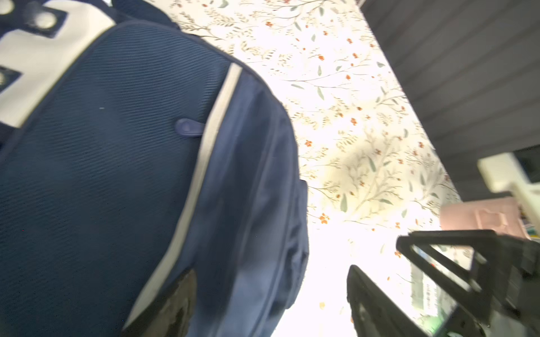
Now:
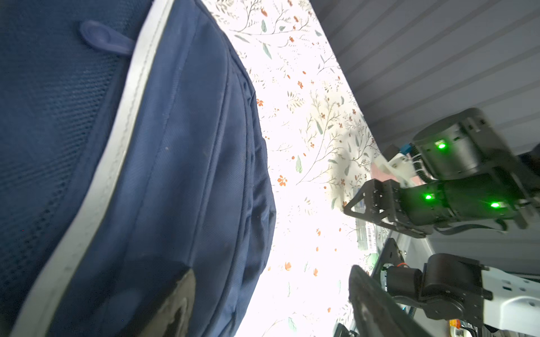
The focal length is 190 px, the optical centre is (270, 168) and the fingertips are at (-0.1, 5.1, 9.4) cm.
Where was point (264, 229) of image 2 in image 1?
[293, 270]
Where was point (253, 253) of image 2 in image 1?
[282, 291]
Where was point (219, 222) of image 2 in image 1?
[259, 266]
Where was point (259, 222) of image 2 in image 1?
[290, 264]
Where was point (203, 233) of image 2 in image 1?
[241, 273]
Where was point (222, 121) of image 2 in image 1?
[261, 178]
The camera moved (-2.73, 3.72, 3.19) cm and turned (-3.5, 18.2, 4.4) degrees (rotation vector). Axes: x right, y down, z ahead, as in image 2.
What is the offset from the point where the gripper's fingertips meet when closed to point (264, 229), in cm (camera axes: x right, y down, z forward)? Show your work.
In image 1: (293, 270)
Lens distortion: small, but non-square pixels can throw off triangulation
Depth ≈ 17.4 cm
Right of the camera ≈ -0.5 cm
Down from the camera ≈ 5.3 cm
Offset = (right, down, depth) − fingertips = (-0.5, 5.3, 17.4) − (-0.1, 5.1, 9.4) = (-0.4, 0.2, 8.0) cm
Between the fingers? no
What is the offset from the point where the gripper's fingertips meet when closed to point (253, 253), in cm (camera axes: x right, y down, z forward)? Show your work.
In image 1: (282, 291)
Lens distortion: small, but non-square pixels can throw off triangulation
Depth ≈ 16.1 cm
Right of the camera ≈ -1.4 cm
Down from the camera ≈ 6.8 cm
Offset = (right, down, depth) − fingertips = (-1.4, 6.8, 16.1) − (-0.1, 5.1, 9.4) = (-1.3, 1.7, 6.7) cm
Between the fingers? no
